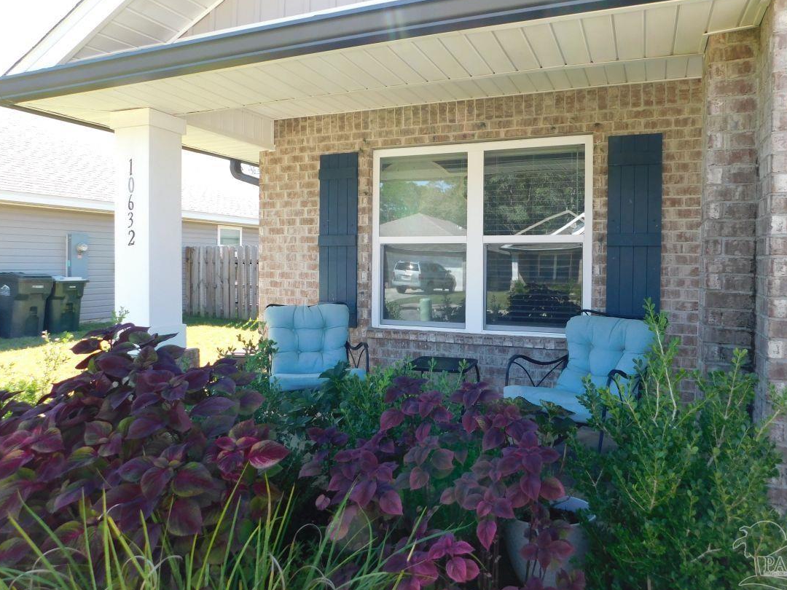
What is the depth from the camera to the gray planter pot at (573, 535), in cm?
195.7
